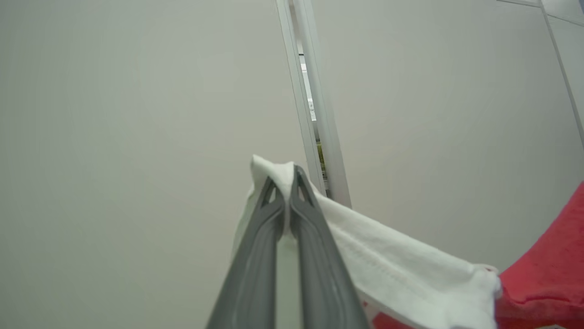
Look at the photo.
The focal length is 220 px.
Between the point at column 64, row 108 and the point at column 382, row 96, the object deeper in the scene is the point at column 382, row 96.
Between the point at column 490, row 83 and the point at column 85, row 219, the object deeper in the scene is the point at column 490, row 83.
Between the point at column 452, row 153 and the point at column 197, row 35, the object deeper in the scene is the point at column 452, row 153.
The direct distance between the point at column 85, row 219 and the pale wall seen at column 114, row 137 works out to fourteen centimetres.
